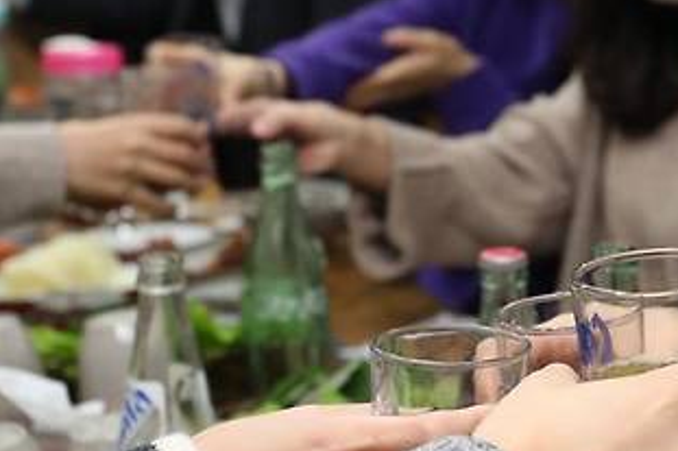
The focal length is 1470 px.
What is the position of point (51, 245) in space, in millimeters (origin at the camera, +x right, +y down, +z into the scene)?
(-365, 24, 1914)

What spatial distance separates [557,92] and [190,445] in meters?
1.42

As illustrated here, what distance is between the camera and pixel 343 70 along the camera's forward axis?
7.77ft

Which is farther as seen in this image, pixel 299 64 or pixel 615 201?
pixel 299 64

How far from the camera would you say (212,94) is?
82.1 inches

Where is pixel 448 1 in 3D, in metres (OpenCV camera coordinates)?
(0.18, -0.37, 2.38)

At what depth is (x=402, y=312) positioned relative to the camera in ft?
6.13

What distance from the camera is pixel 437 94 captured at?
2365 mm

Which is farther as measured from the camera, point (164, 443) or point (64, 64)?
point (64, 64)

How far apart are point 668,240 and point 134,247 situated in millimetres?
735

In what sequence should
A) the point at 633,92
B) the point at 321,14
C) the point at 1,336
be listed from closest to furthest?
the point at 1,336 → the point at 633,92 → the point at 321,14

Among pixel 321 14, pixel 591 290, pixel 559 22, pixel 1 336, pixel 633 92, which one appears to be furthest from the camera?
pixel 321 14

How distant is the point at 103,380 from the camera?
1.42 m

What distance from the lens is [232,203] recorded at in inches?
86.7

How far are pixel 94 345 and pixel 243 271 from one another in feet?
1.37

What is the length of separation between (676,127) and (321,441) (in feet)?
3.64

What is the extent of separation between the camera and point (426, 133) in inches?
79.5

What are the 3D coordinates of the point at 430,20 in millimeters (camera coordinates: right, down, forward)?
(149, -335, 2390)

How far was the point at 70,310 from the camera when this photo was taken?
172 cm

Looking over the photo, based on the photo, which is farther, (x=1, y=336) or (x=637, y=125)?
(x=637, y=125)

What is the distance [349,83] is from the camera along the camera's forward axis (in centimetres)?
237

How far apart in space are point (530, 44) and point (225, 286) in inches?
28.5

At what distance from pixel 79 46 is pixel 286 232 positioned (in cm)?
99
